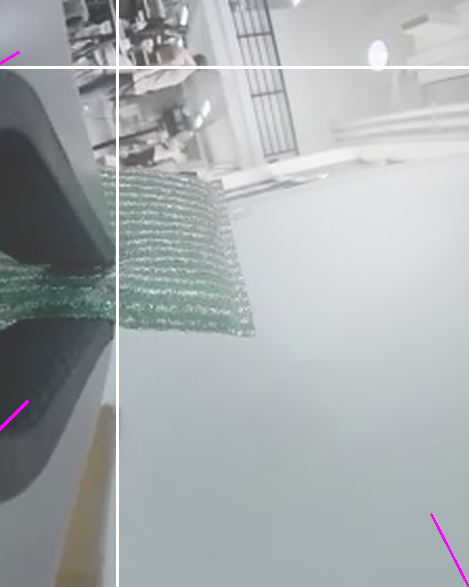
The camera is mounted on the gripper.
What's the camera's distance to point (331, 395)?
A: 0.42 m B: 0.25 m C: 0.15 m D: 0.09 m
A

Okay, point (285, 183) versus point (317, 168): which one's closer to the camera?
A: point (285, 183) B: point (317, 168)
A

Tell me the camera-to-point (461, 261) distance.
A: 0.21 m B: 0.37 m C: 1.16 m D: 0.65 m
D

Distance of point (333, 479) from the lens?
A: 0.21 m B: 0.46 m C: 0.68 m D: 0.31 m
D

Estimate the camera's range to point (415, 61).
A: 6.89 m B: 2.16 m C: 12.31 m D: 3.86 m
D

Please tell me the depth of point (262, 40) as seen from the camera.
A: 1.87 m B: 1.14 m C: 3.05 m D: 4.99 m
D

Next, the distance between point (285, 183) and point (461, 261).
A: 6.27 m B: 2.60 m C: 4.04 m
C

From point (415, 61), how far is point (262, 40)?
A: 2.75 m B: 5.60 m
A

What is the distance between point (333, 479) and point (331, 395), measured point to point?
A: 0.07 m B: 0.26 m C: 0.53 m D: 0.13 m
D

